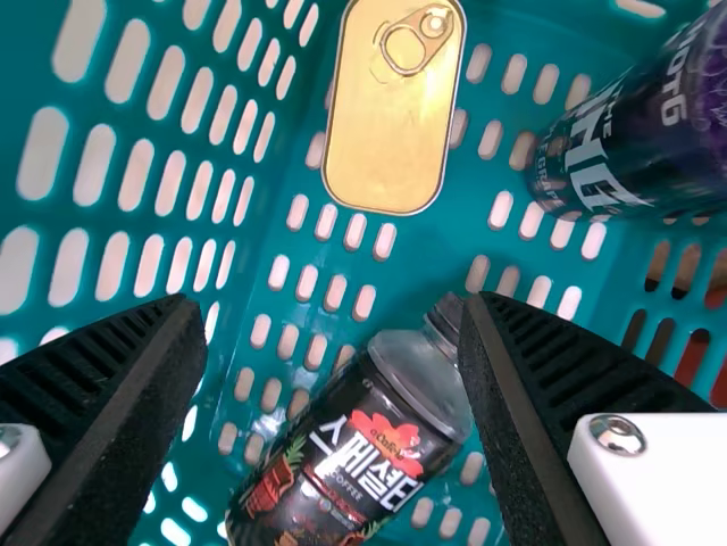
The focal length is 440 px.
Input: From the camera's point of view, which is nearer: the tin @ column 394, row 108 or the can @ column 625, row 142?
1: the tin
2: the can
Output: 2
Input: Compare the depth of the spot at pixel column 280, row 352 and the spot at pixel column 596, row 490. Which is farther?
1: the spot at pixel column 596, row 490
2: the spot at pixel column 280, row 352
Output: 2
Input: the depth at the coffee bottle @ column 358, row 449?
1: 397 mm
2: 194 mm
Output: 2
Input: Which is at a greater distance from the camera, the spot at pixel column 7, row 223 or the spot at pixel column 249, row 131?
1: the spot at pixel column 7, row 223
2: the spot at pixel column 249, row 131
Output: 2
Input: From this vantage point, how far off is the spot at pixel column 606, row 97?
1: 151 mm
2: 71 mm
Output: 1
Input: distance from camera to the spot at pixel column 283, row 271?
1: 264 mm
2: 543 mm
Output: 1
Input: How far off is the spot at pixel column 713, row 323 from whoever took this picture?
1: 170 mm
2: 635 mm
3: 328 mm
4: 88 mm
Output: 1
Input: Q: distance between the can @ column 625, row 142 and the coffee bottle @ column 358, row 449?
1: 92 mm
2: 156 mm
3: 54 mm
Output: 2
